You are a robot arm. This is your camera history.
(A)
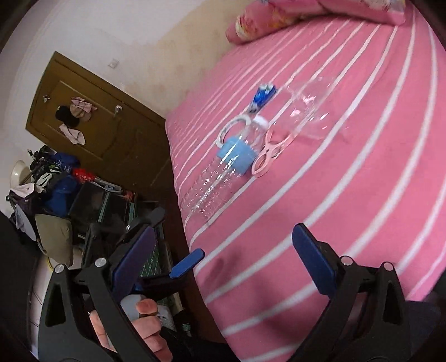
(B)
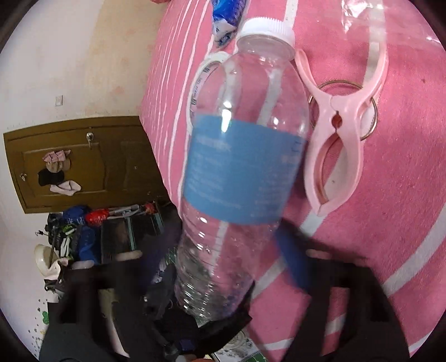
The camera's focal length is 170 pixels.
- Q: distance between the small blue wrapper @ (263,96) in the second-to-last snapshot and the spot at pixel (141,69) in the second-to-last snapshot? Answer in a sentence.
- distance from the small blue wrapper @ (263,96) in the second-to-last snapshot to the spot at pixel (141,69) in the second-to-last snapshot is roughly 1414 millimetres
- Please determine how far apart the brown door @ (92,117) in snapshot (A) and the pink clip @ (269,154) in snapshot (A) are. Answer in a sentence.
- The estimated distance from the pink clip @ (269,154) in snapshot (A) to the brown door @ (92,117) in snapshot (A) is 1690 millimetres.
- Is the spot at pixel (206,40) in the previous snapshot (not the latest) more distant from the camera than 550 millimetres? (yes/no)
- Yes
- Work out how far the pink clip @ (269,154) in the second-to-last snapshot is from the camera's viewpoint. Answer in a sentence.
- As far as I can tell, the pink clip @ (269,154) in the second-to-last snapshot is 313 millimetres from the camera.
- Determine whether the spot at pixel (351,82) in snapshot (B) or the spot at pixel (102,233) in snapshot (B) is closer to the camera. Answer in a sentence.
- Of the two, the spot at pixel (351,82) in snapshot (B) and the spot at pixel (102,233) in snapshot (B), the one nearest the camera is the spot at pixel (351,82) in snapshot (B).
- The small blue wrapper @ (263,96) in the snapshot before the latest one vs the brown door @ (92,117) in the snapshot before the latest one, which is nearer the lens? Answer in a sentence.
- In the depth comparison of the small blue wrapper @ (263,96) in the snapshot before the latest one and the brown door @ (92,117) in the snapshot before the latest one, the closer one is the small blue wrapper.
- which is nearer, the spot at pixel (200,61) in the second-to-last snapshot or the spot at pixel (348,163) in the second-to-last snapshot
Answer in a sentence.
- Checking the spot at pixel (200,61) in the second-to-last snapshot against the spot at pixel (348,163) in the second-to-last snapshot, the one with less depth is the spot at pixel (348,163) in the second-to-last snapshot.
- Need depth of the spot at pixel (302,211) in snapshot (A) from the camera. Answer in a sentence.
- In camera coordinates, the spot at pixel (302,211) in snapshot (A) has a depth of 217 millimetres.
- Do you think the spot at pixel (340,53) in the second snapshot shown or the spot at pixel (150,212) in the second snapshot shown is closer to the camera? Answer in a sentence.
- From the camera's viewpoint, the closer of the spot at pixel (340,53) in the second snapshot shown and the spot at pixel (150,212) in the second snapshot shown is the spot at pixel (340,53) in the second snapshot shown.
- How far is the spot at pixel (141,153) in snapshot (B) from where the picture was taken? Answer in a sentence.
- The spot at pixel (141,153) in snapshot (B) lies at roughly 1426 millimetres from the camera.
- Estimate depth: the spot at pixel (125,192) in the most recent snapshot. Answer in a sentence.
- The camera is separated from the spot at pixel (125,192) in the most recent snapshot by 1505 millimetres.
